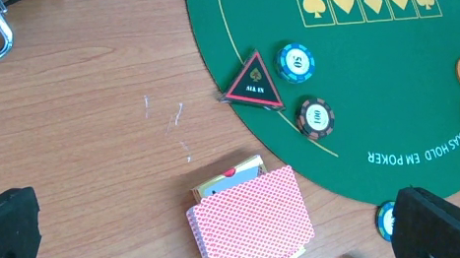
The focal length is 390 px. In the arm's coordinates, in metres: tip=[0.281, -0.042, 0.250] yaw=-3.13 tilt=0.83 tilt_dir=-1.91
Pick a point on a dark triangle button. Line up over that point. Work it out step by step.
Dark triangle button: pixel (255, 83)
Going straight down, the gripper lands at: (113, 208)
Offset right in the image ≈ 0.123 m
Offset up in the image ≈ 0.114 m
Image right, in the arm's axes = (cos(yaw), sin(yaw)) = (cos(-3.13), sin(-3.13)) = (-1.000, -0.012)
Image up, in the arm's axes = (-sin(yaw), cos(yaw)) = (0.012, -1.000)
Move = offset right × image right + offset up × image up = 0.123 × (-1.000, -0.012) + 0.114 × (0.012, -1.000) = (-0.122, -0.115) m
Target = tip + move = (0.281, -0.042) + (-0.122, -0.115) = (0.159, -0.157) m
Distance to move = √((-0.122)² + (-0.115)²) = 0.168 m
Lined up already (within 0.02 m)? 0.168 ≥ 0.02, so no
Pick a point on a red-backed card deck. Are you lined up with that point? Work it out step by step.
Red-backed card deck: pixel (251, 225)
Going straight down, the gripper lands at: (113, 208)
Offset right in the image ≈ 0.105 m
Offset up in the image ≈ -0.013 m
Image right, in the arm's axes = (cos(yaw), sin(yaw)) = (cos(-3.13), sin(-3.13)) = (-1.000, -0.012)
Image up, in the arm's axes = (-sin(yaw), cos(yaw)) = (0.012, -1.000)
Move = offset right × image right + offset up × image up = 0.105 × (-1.000, -0.012) + (-0.013) × (0.012, -1.000) = (-0.105, 0.012) m
Target = tip + move = (0.281, -0.042) + (-0.105, 0.012) = (0.176, -0.030) m
Distance to move = √((-0.105)² + 0.012²) = 0.106 m
Lined up (within 0.02 m)? 0.106 ≥ 0.02, so no
